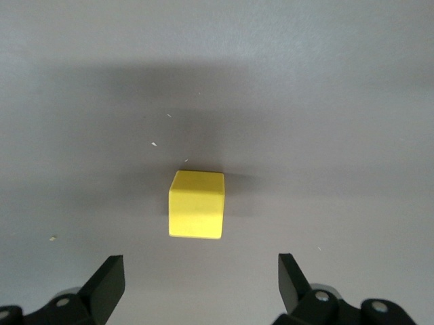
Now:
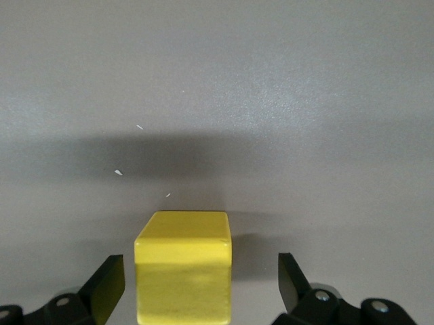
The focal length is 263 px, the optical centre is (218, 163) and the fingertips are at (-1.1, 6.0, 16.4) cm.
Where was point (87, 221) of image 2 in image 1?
[132, 173]
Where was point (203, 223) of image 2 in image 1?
[209, 181]
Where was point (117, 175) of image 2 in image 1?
[153, 146]
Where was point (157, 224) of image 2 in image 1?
[180, 180]
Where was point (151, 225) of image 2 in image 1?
[176, 180]
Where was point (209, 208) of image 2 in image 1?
[212, 170]
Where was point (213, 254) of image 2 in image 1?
[214, 200]
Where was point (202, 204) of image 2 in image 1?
[208, 166]
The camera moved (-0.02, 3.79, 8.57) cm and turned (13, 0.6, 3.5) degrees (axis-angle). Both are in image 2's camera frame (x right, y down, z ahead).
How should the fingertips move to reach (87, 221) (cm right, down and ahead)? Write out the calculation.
Match in image 1: (132, 173)
Lens distortion: small
Corrected for the turn = (132, 173) rotated by (-13, -0.6, -3.5) degrees = (128, 240)
Shift in x = 128 − 87 = 41 px
Pixels from centre = 128 − 218 = -90 px
Depth = (focal length × move right − pixels from centre × move ahead) ÷ shift = (263 × (-0.02) − (-90) × 8.57) ÷ 41 = (-5.26 − (-771.3)) ÷ 41 = 766.04 ÷ 41 = 18.7 cm
Right of the camera = (x − centre x) × depth ÷ focal length = (87 − 218) × 18.7 ÷ 263 = -9.3 cm
Down from the camera = (y − centre y) × depth ÷ focal length = (221 − 163) × 18.7 ÷ 263 = 4.1 cm
From the fingertips = (right, down, depth) − fingertips = (-9.3, 4.1, 18.7) − (-1.1, 6.0, 16.4) = (-8.2, -1.9, 2.3) cm
If I closed now, would that point be between the fingertips? no
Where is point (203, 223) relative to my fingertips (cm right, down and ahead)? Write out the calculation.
Match in image 1: (209, 181)
Lens distortion: small
Corrected for the turn = (209, 181) rotated by (-13, -0.6, -3.5) degrees = (209, 244)
Shift in y = 244 − 223 = 21 px
Pixels from centre = 244 − 163 = 81 px
Depth = (focal length × move down − pixels from centre × move ahead) ÷ shift = (263 × 3.79 − 81 × 8.57) ÷ 21 = (996.77 − 694.17) ÷ 21 = 302.6 ÷ 21 = 14.4 cm
Right of the camera = (x − centre x) × depth ÷ focal length = (203 − 218) × 14.4 ÷ 263 = -0.8 cm
Down from the camera = (y − centre y) × depth ÷ focal length = (223 − 163) × 14.4 ÷ 263 = 3.3 cm
From the fingertips = (right, down, depth) − fingertips = (-0.8, 3.3, 14.4) − (-1.1, 6.0, 16.4) = (0.3, -2.7, -2.0) cm
If I closed now, would that point be between the fingertips? no
